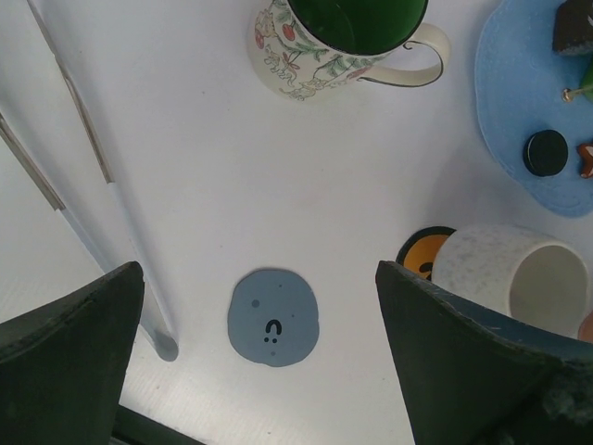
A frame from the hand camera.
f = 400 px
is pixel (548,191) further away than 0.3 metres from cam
Yes.

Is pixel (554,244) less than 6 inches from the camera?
No.

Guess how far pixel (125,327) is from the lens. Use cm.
Somewhere near 12.4 centimetres.

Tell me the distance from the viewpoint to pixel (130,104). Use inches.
Around 12.3 inches.

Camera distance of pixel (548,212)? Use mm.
About 441 millimetres.

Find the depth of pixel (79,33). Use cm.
Pixel (79,33) sits about 30.0 centimetres away.

